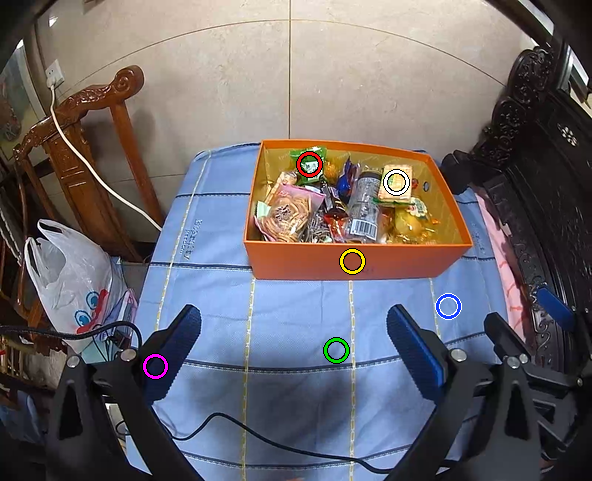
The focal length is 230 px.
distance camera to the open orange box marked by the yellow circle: 298mm
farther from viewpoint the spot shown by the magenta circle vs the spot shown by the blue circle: the spot shown by the blue circle
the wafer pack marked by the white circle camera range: 303mm
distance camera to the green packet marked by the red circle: 345mm
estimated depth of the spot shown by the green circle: 305mm
